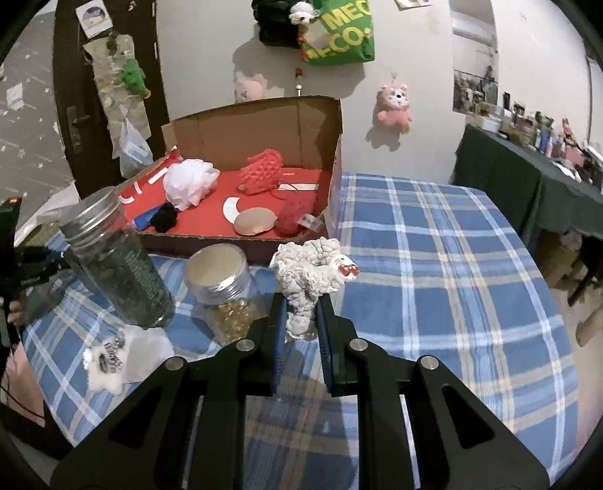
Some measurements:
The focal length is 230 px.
camera to point (155, 253) distance pls
A) 260 millimetres
B) 646 millimetres
C) 410 millimetres
A
Report the depth value at point (204, 299).
A) 124 millimetres
B) 189 millimetres
C) 286 millimetres
D) 82 millimetres
A
Range to point (191, 354)?
A) 157 millimetres
B) 43 millimetres
C) 23 millimetres
D) 83 millimetres
A
quick q: point (447, 181) farther from cam than point (187, 173)?
A) Yes
B) No
A
Is point (308, 293) or is point (214, 135) the farther one from the camera?
A) point (308, 293)
B) point (214, 135)
B
